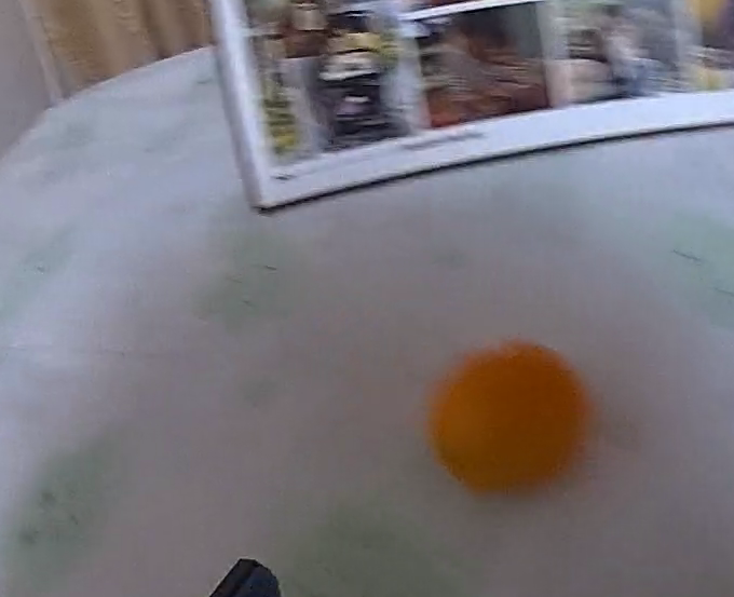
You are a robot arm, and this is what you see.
Report the point-to-point distance between the spot at (72,507) and the spot at (57,542). In centimeters, please.
Answer: 1.3
Am I right that the spot at (72,507) is closer to the camera than the spot at (471,227), or not? Reply YES or NO.
Answer: YES
Estimate the camera's range to the spot at (57,542). In centimeters, please.
Answer: 19.2
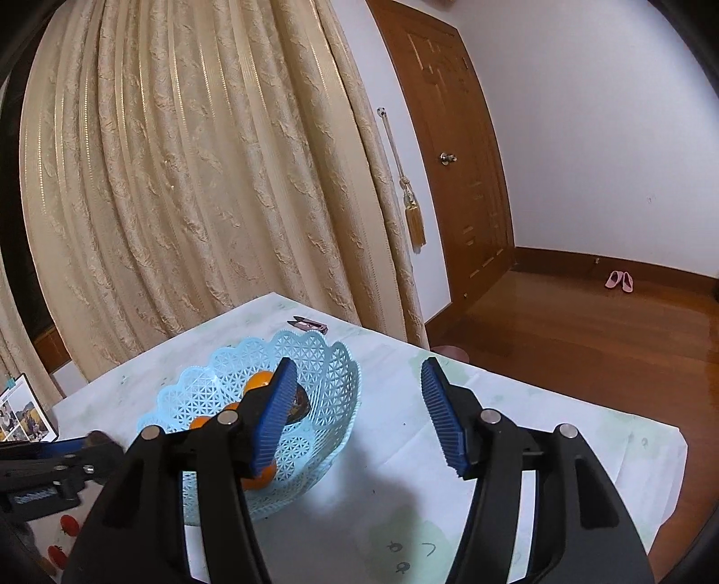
Report the point-to-point distance between the spot at (305,442) and the spot at (432,148). In centimeters, please.
Answer: 148.3
Am I right that the spot at (131,393) is closer to the camera than the spot at (397,281), or not? Reply YES or NO.
Answer: YES
Estimate the camera's range to the spot at (305,442). In centimeters, please.
Answer: 20.0
